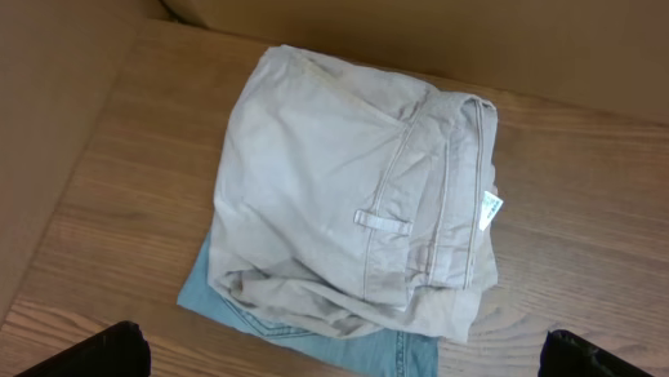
Straight-line distance, the khaki shorts at pixel (343, 209) to the spot at pixel (300, 222): 42 mm.
The depth of the khaki shorts at pixel (343, 209) is 400 mm.
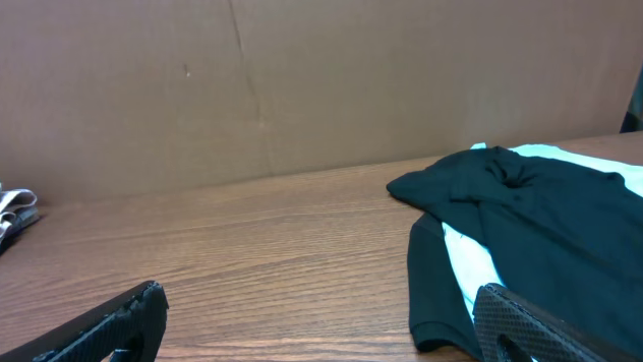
Straight-line distance, the brown cardboard wall at pixel (303, 79) to the spot at pixel (530, 218): 391 mm.
The depth of the spot at pixel (360, 263) is 386 mm.
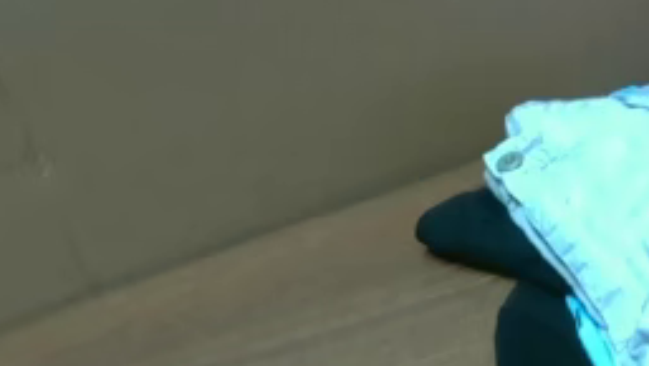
Straight-line distance, the spot at pixel (311, 291) to the spot at pixel (625, 286): 208 mm.
The depth of the spot at pixel (11, 276) is 617 mm.
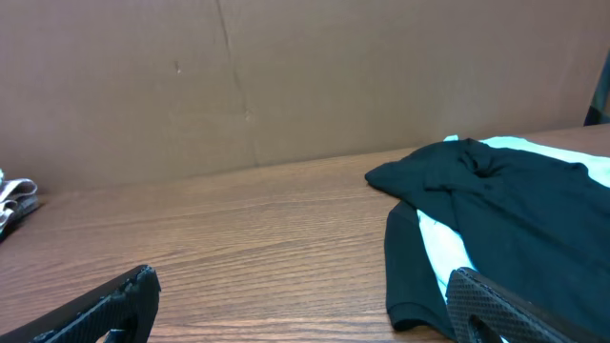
Straight-line distance, the spot at pixel (323, 215) to the brown cardboard wall at pixel (285, 87): 257 mm.
The depth of the spot at pixel (145, 317) is 87 mm.
